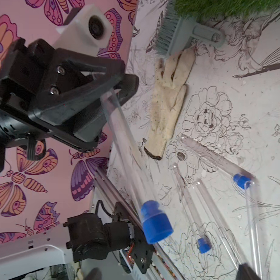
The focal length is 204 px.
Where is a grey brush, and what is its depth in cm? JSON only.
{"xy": [179, 33], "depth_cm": 39.9}
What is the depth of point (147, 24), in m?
0.513
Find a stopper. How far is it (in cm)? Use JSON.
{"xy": [157, 221], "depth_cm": 11.5}
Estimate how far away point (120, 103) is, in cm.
18.0
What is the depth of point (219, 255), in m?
0.314
